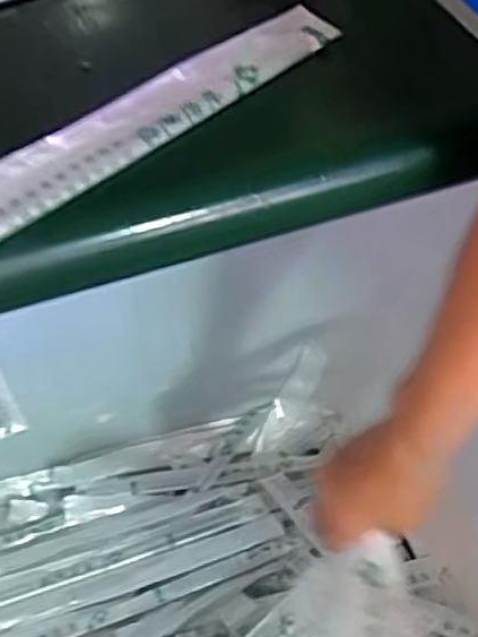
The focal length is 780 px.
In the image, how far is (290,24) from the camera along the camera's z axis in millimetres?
396

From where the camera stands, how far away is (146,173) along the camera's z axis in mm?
338

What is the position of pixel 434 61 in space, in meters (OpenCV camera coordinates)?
(0.099, -0.128, 0.404)

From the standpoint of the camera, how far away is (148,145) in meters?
0.342

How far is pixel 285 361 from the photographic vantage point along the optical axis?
2.429ft

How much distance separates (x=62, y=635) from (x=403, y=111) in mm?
484

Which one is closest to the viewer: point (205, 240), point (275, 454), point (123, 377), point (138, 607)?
point (205, 240)

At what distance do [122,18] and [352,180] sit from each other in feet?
0.610

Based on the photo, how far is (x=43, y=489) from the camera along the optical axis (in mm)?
727

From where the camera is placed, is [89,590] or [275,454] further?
[275,454]

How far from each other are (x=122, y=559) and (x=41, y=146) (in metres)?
0.445

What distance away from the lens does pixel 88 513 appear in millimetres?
707

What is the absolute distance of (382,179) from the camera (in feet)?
1.186

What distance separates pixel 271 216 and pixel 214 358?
1.214 feet

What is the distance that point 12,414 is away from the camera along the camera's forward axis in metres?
0.673

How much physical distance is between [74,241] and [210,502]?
427 millimetres

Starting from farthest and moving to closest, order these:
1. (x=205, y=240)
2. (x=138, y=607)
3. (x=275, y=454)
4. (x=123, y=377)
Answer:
1. (x=275, y=454)
2. (x=123, y=377)
3. (x=138, y=607)
4. (x=205, y=240)

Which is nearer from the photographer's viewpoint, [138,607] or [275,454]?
[138,607]

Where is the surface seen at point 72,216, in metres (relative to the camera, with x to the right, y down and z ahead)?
(-0.068, -0.040, 0.323)

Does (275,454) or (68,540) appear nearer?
(68,540)

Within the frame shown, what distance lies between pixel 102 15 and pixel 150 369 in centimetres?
32.4

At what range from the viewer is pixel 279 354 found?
0.733 m

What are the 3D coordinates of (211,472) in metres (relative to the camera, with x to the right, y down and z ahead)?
(-0.026, 0.149, 0.734)
